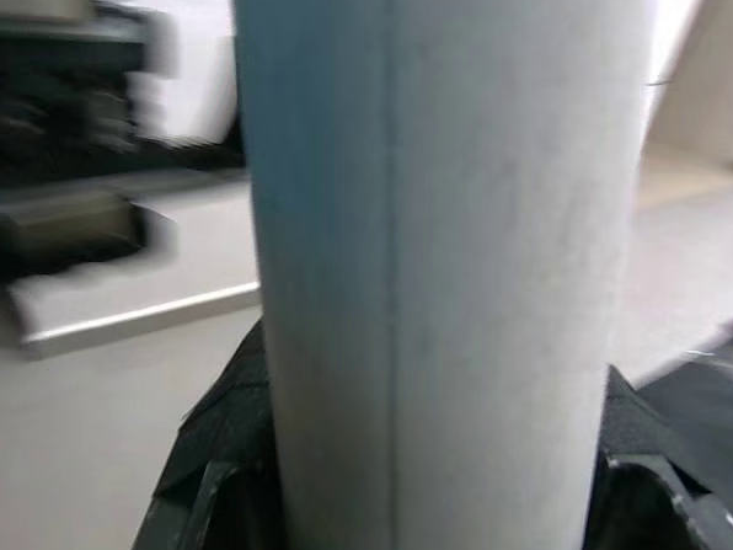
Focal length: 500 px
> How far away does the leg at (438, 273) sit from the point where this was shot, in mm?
around 54 millimeters
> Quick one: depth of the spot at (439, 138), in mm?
around 50 millimeters
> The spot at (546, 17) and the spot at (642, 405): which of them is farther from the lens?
the spot at (642, 405)
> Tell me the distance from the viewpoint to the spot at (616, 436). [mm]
around 64 millimeters
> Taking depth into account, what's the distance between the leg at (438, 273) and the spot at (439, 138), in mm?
around 14 millimeters
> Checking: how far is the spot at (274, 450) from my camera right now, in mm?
around 62 millimeters
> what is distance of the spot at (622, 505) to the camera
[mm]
around 61 millimeters
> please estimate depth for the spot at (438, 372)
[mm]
around 56 millimeters
